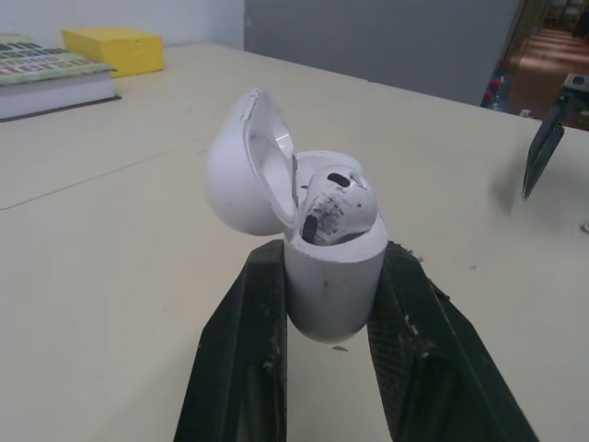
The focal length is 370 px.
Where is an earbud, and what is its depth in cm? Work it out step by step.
Position in the image: (340, 209)
Edge pixels: (305, 202), (378, 211)
Size in the image = sqrt((378 - 305)**2 + (211 - 202)**2) = 74 px
Actual size ~ 1.4 cm
Distance = focal length * actual size / size in the image = 370 * 1.4 / 74 = 7.0 cm
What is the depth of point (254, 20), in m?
0.834
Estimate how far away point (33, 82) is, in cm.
37.3
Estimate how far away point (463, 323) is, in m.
0.064
